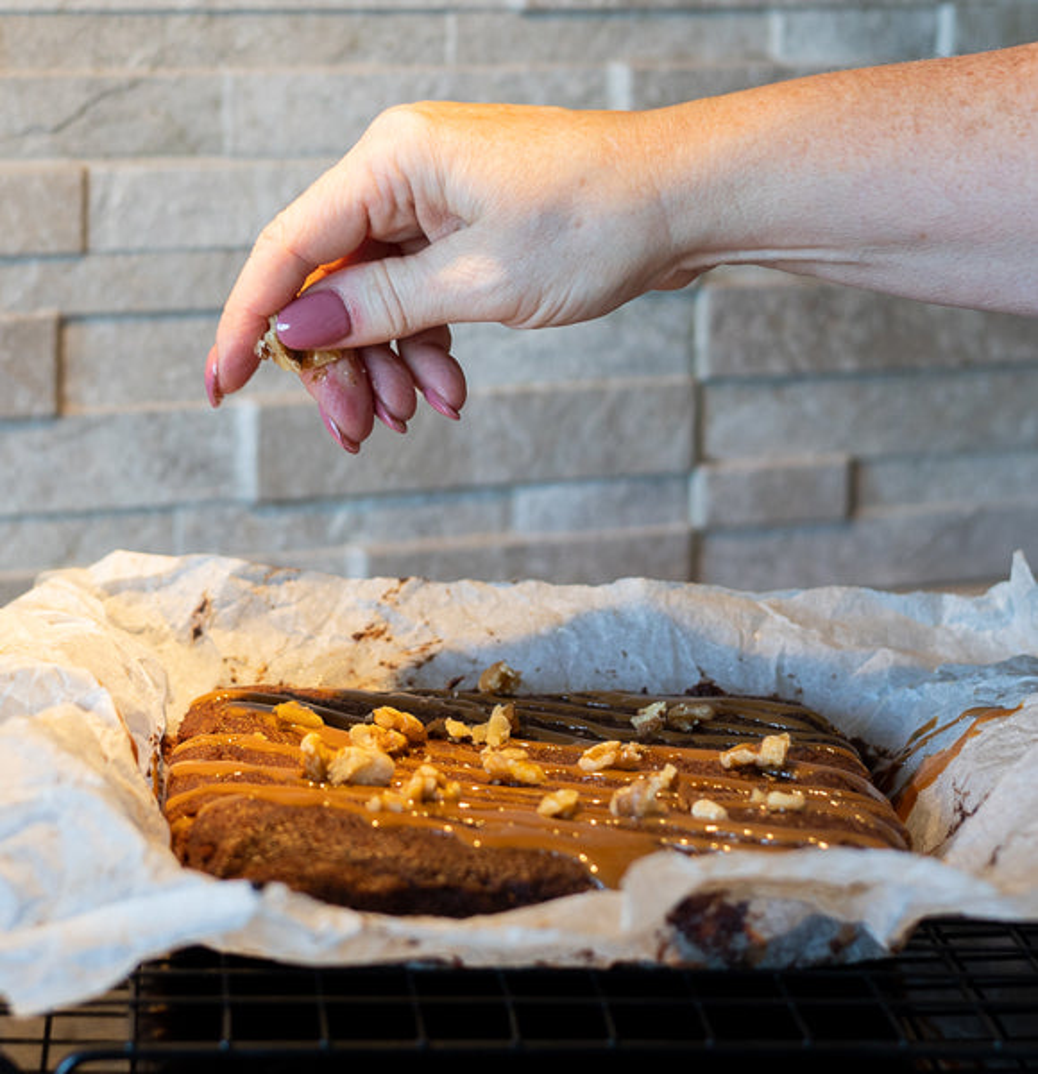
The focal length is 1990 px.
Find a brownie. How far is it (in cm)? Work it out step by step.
Location: (501, 788)
Edge pixels: (163, 799), (872, 788)
Apparent size = √((872 - 163)² + (799 - 788)²) = 709 px
Real size ≈ 23.0 cm
Distance = focal length · real size / apparent size = 1990 · 23.0 / 709 = 64.6 cm
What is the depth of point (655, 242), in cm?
67.5
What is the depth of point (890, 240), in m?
0.675
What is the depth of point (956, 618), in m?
0.813
